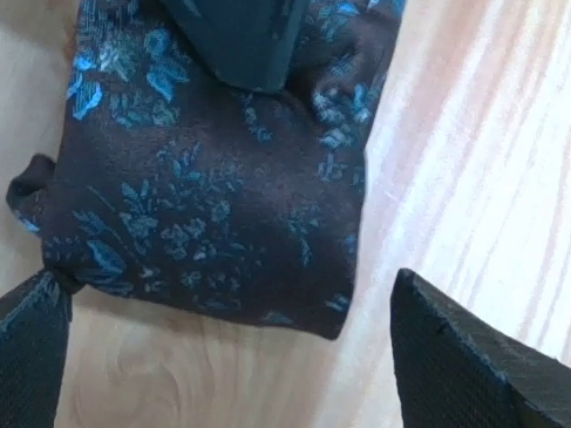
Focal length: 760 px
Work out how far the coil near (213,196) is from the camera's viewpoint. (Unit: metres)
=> 0.129 metres.
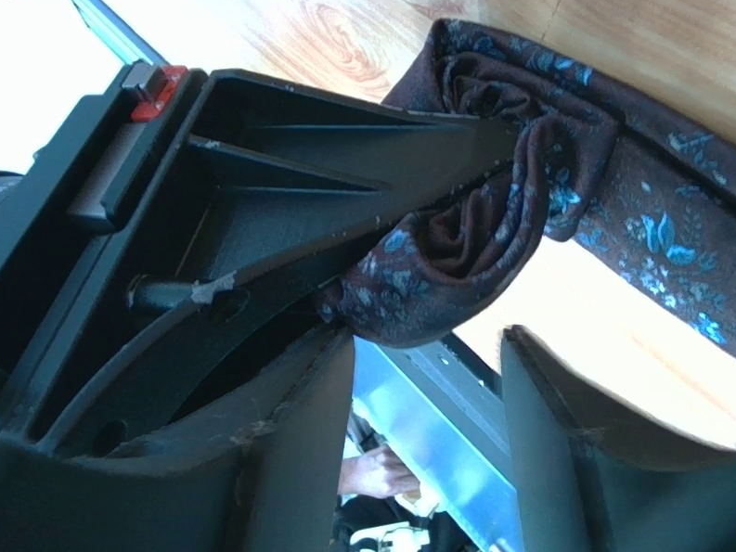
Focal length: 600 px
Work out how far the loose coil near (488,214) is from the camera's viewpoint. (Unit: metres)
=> 0.132 metres.
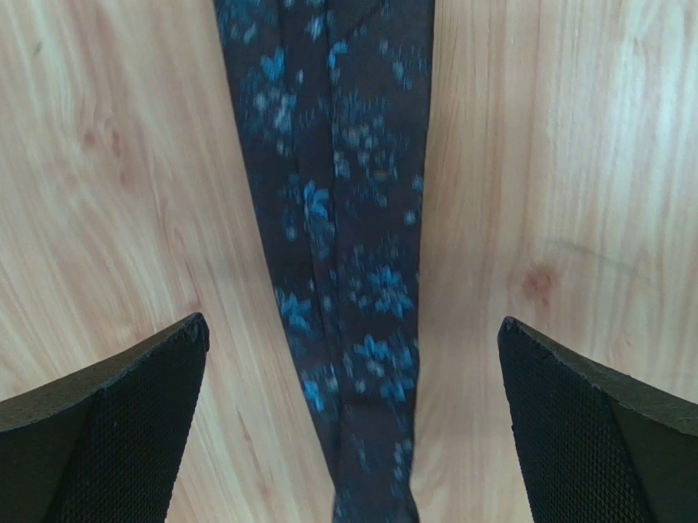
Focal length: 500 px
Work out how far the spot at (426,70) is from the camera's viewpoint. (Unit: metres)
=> 0.153 metres.
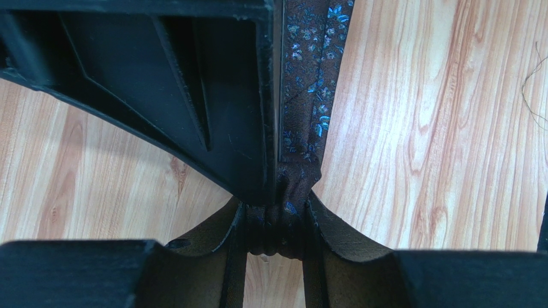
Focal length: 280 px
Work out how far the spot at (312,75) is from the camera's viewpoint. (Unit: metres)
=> 0.152 metres.
